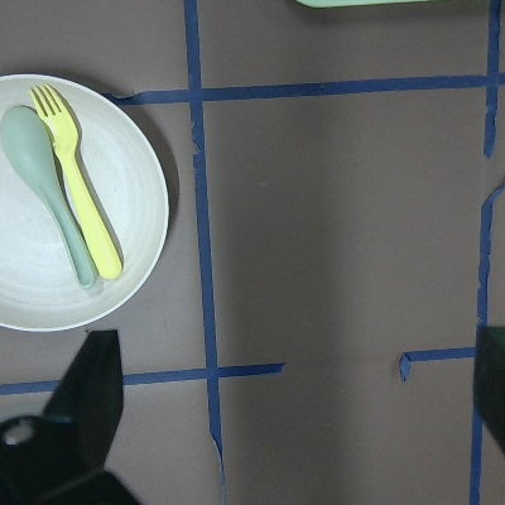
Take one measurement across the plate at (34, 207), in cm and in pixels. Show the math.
True size ≈ 19.8 cm
Opposite edges: (34, 75), (34, 330)
Size in the image = 330 - 75 = 255 px
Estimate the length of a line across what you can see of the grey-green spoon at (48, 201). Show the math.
True size ≈ 14.6 cm
Opposite edges: (11, 107), (82, 284)
Size in the image = sqrt((82 - 11)^2 + (284 - 107)^2) = 191 px
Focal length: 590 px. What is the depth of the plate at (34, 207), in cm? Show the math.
Depth = focal length * true size / size in the image = 590 * 19.8 / 255 = 45.8 cm
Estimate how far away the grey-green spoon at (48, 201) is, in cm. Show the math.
Depth = focal length * true size / size in the image = 590 * 14.6 / 191 = 45.1 cm
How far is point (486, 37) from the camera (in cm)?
46.2
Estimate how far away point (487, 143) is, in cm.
48.0
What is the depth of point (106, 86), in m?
0.450
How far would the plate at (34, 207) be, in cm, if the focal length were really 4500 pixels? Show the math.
Depth = focal length * true size / size in the image = 4500 * 19.8 / 255 = 349.4 cm
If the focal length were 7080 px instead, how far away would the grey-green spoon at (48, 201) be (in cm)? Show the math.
Depth = focal length * true size / size in the image = 7080 * 14.6 / 191 = 541.2 cm
